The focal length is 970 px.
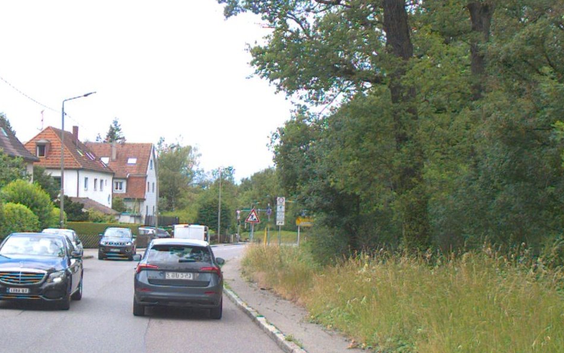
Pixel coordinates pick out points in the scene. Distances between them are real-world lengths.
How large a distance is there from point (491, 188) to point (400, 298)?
10.5 m

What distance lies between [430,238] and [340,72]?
529 cm

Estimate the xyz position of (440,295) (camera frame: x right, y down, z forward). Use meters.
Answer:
(1.96, 1.41, 12.19)

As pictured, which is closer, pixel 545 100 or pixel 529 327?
pixel 529 327

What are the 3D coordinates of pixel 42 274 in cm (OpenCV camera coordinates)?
(-464, 179, 1836)

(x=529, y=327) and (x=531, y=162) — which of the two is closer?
(x=529, y=327)

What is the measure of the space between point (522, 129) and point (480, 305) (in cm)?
933

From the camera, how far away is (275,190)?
60.9 metres

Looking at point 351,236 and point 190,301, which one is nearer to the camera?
point 190,301

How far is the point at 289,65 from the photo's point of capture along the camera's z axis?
31510mm

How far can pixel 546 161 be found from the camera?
20763 mm

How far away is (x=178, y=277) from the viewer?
17372mm

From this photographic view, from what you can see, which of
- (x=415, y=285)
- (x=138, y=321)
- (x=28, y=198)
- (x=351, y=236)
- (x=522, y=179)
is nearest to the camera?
(x=415, y=285)

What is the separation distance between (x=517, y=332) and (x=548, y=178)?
11.6 meters

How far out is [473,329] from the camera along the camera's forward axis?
10538mm

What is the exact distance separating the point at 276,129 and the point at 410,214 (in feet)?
107

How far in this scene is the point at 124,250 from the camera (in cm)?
4908

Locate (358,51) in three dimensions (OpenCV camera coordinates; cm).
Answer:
(240, -375, 3113)

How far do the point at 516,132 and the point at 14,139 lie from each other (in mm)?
63325

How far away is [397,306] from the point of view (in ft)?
43.2

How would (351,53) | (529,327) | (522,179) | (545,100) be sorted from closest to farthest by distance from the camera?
1. (529,327)
2. (545,100)
3. (522,179)
4. (351,53)

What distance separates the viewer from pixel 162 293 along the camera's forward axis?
17218mm

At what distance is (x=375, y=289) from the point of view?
49.7 feet
